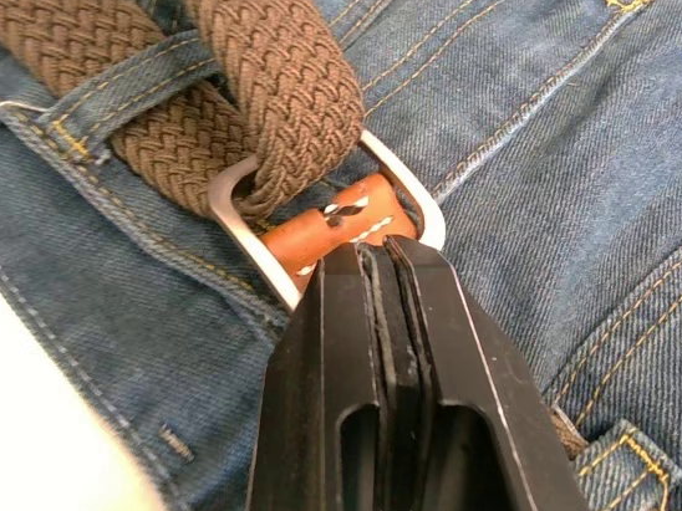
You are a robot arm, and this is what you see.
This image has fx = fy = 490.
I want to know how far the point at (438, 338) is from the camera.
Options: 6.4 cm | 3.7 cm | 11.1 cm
6.4 cm
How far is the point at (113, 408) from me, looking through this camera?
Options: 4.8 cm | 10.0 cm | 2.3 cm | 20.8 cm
10.0 cm
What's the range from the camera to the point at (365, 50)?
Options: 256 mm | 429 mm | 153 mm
153 mm
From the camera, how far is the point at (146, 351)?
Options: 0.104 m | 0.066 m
0.104 m
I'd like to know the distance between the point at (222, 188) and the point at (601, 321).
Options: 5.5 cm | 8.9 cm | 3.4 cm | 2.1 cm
8.9 cm
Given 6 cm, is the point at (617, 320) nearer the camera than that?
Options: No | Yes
No
